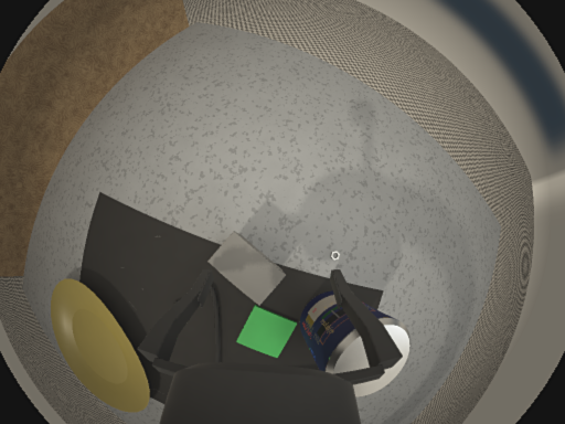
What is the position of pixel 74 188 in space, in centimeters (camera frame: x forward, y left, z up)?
(19.9, 35.9, 4.1)

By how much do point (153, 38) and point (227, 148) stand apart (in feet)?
1.381

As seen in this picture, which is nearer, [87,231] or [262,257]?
[262,257]

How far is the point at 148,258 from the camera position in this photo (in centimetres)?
19.9

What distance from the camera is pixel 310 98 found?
0.260 m

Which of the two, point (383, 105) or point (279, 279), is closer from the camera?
point (279, 279)

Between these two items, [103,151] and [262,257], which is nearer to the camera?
[262,257]

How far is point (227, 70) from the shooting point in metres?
0.259

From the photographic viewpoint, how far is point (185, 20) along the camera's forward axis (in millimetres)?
293

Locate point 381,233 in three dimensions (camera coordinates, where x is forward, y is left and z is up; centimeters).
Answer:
(23.3, -12.9, -2.8)

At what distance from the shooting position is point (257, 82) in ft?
0.846

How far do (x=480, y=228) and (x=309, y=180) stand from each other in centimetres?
39.1

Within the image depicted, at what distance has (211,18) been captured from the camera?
1401 mm

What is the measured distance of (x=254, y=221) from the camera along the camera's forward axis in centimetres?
22.1

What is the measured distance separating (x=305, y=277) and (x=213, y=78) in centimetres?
32.4

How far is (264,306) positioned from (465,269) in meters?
0.362

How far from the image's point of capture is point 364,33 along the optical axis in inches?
61.69
